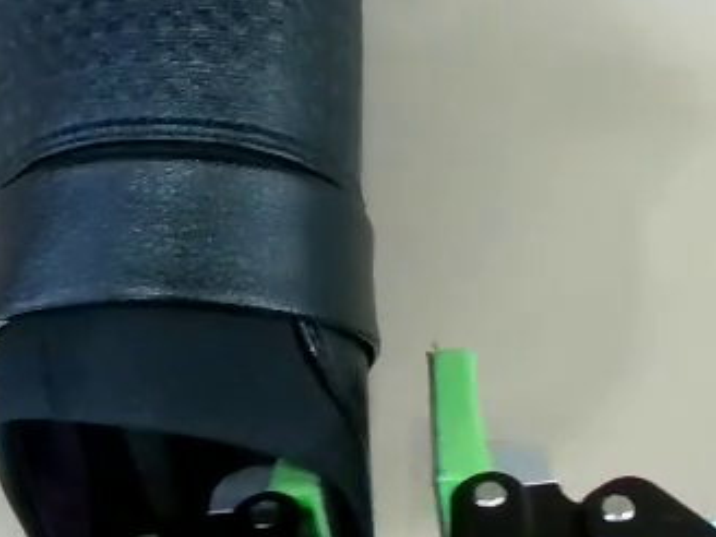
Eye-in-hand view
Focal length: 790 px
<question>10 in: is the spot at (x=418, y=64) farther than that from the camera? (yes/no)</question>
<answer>no</answer>
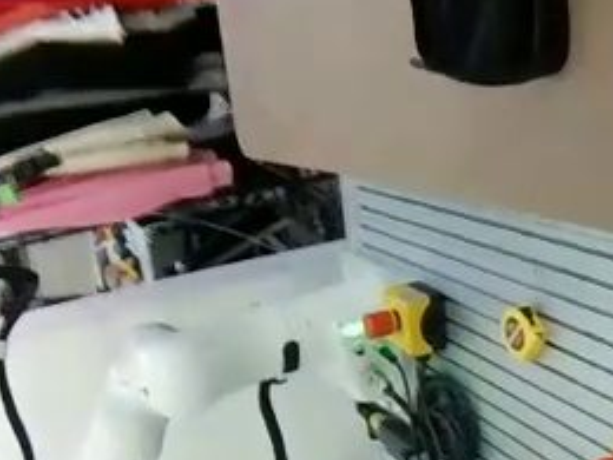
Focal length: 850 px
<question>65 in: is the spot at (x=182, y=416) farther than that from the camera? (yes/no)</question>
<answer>no</answer>
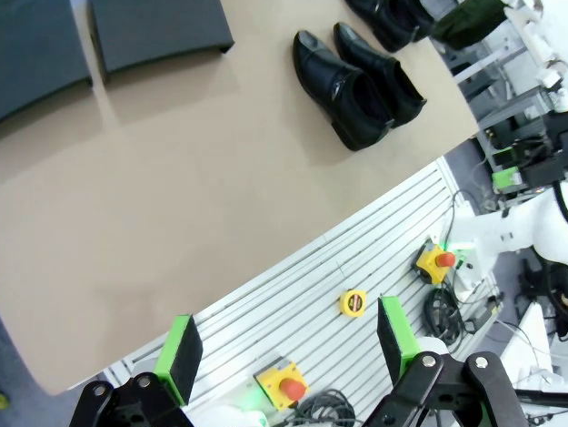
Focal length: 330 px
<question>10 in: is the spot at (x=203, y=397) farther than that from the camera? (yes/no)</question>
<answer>yes</answer>
